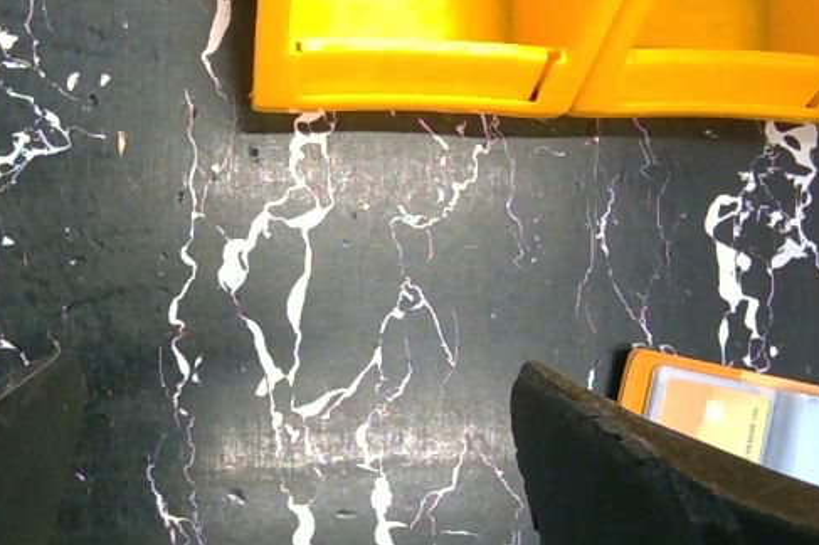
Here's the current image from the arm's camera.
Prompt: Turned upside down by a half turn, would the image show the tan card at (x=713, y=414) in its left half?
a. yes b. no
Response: a. yes

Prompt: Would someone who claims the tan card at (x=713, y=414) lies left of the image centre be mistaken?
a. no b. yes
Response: b. yes

